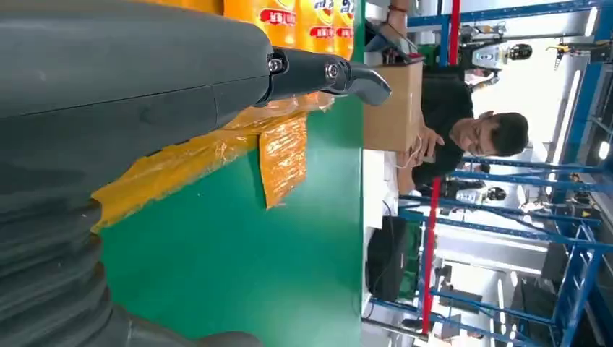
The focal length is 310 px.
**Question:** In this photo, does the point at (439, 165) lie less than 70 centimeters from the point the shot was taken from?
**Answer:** no

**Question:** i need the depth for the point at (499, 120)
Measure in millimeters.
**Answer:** I'd say 1223 millimeters.

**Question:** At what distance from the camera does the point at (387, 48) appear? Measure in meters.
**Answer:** The depth is 0.816 meters.

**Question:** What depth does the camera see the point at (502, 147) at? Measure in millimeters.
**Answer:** Looks like 1217 millimeters.

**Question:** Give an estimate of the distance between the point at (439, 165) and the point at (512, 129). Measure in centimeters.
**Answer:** Approximately 31.4 centimeters.

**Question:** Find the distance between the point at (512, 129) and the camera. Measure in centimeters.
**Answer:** Somewhere near 119.1 centimeters.

